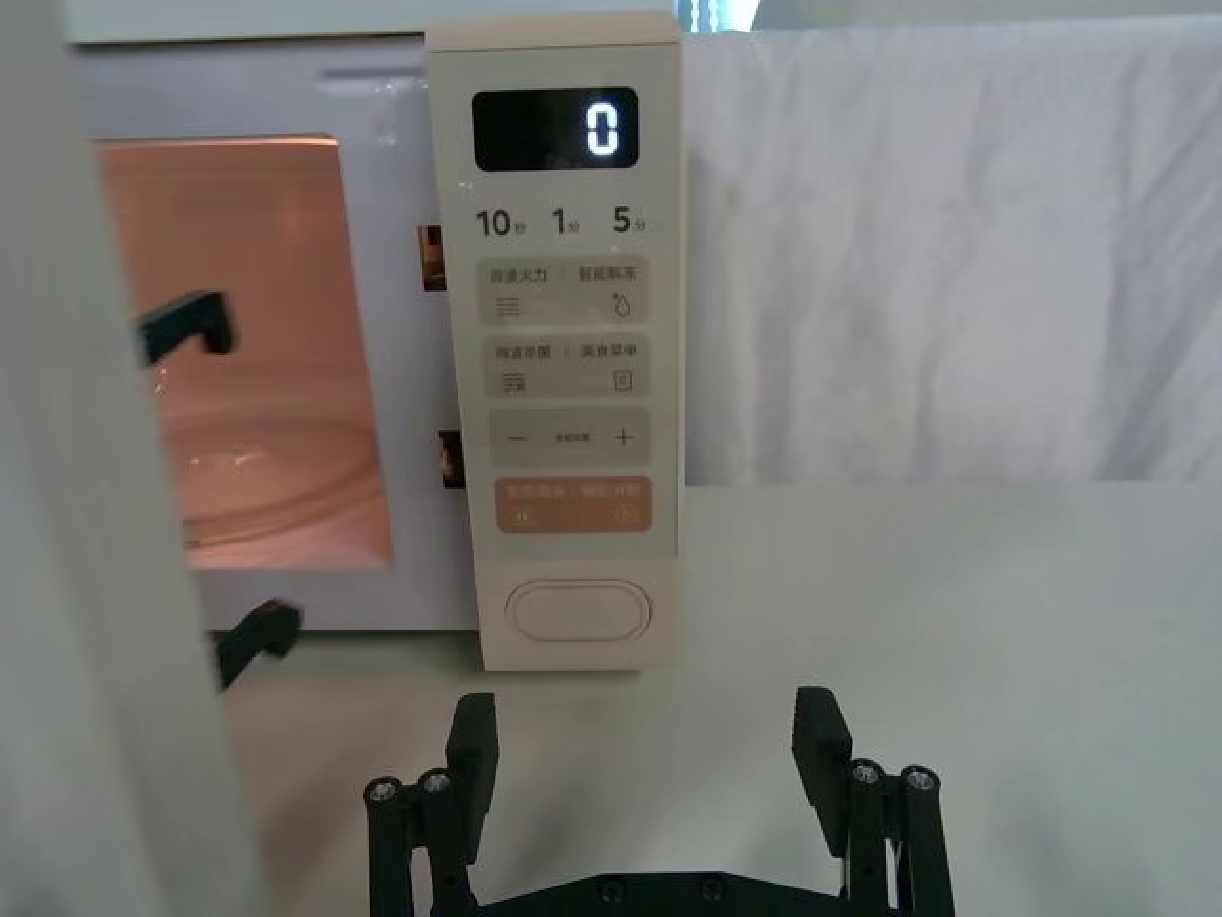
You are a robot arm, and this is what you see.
Comparing how far the display at [527, 128] and the cream pill-shaped button at [545, 610] are from the camera, the farther is the cream pill-shaped button.
Lengthwise, the cream pill-shaped button at [545, 610] comes in at around 5.7 cm.
Taking its longest dimension, the display at [527, 128] measures about 5.1 cm.
The breadth of the display at [527, 128] is about 2.3 cm.
The straight-line distance between the cream pill-shaped button at [545, 610] and the display at [527, 128] is 17.4 cm.
